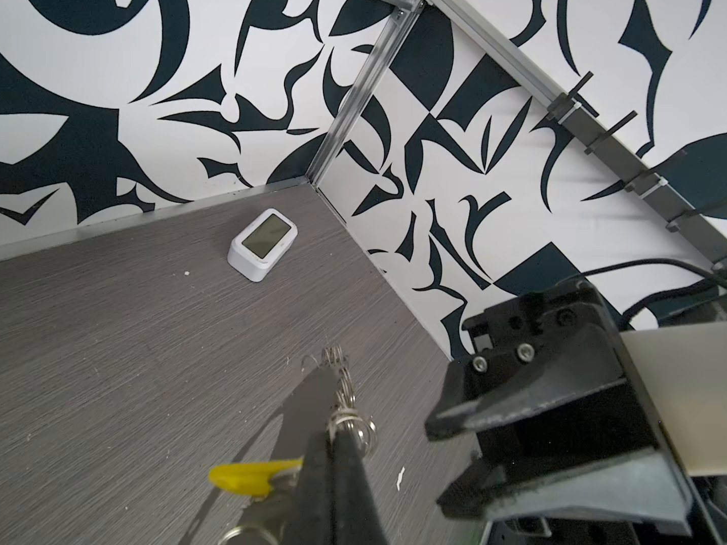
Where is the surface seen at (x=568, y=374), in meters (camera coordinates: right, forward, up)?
(0.072, 0.131, -0.034)

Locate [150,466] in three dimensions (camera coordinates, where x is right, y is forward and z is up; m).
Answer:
(-0.250, 0.378, -0.211)

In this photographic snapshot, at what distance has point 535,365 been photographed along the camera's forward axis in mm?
131

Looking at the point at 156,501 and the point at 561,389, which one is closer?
the point at 561,389

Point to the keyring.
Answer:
[348,422]

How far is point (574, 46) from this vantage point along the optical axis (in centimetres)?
55.3

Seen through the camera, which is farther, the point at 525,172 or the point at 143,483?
the point at 525,172

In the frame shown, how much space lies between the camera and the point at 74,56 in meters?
0.326

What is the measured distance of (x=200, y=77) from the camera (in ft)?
1.500

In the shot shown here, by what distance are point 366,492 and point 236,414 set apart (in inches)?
17.80

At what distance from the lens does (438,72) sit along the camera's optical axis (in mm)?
667

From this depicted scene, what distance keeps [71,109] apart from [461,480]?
51.1 cm

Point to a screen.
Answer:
(262, 244)

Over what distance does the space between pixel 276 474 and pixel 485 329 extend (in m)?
0.126

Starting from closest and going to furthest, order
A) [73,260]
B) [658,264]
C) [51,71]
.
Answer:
[51,71] → [73,260] → [658,264]

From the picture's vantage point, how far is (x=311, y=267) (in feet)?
2.278

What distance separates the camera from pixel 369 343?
2.209ft

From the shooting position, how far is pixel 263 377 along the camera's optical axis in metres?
0.513

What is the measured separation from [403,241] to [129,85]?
601 mm
